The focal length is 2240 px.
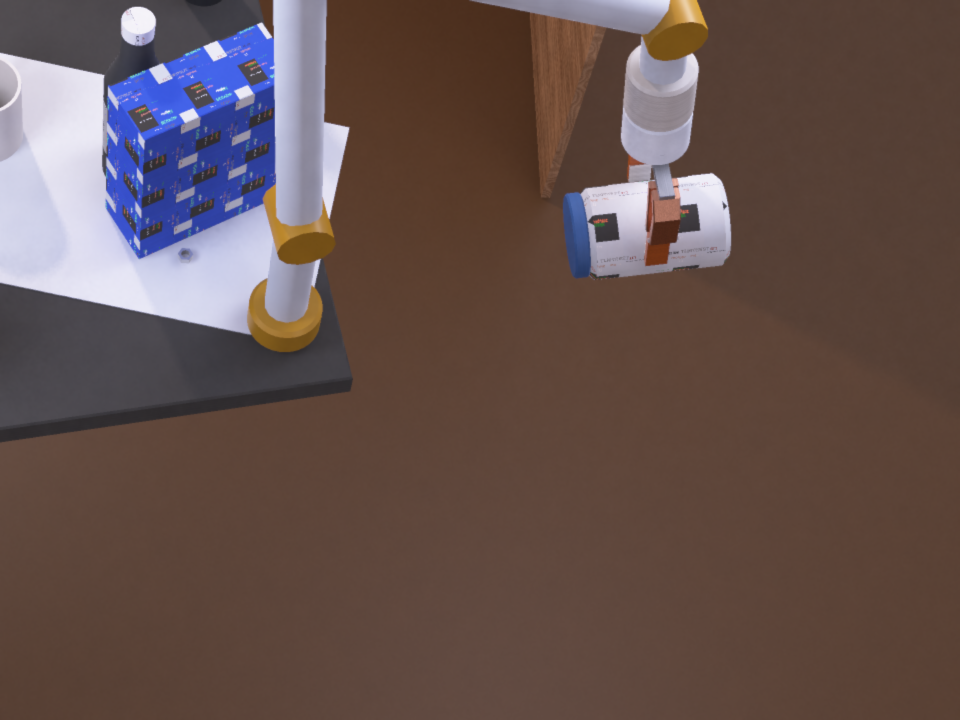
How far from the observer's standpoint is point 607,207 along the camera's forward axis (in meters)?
2.118

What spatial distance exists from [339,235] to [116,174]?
48.04 inches

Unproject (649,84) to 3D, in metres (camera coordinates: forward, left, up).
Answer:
(1.933, -0.147, 0.238)

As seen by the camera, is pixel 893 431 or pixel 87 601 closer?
pixel 87 601

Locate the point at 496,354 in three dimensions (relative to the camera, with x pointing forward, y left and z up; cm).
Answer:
(324.1, -2.4, 0.8)

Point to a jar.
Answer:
(622, 233)

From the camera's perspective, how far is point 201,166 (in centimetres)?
206.5

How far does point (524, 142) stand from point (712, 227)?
1.339 m

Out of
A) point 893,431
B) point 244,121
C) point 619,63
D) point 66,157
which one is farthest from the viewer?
point 619,63

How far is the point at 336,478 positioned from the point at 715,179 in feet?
3.630

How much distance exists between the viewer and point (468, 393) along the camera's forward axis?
3202mm

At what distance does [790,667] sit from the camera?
3070 mm

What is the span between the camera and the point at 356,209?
332.5 centimetres

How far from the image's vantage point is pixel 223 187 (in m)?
2.121

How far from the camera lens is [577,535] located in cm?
311.8

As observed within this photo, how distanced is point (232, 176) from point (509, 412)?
1.145m

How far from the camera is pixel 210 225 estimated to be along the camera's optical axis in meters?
2.168

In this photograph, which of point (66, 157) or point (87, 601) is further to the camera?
point (87, 601)
